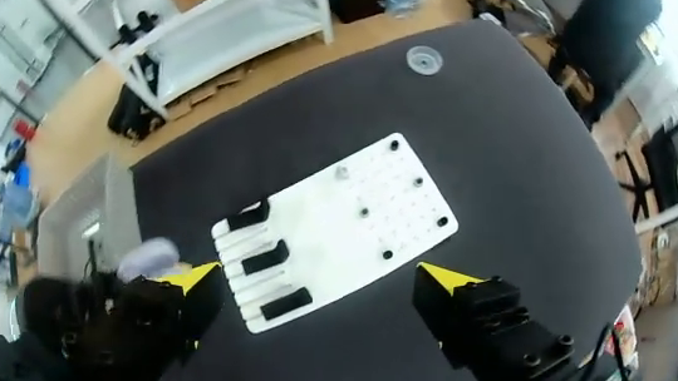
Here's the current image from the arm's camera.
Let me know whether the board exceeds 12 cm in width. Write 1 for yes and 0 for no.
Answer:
1
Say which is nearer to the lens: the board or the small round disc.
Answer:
the board
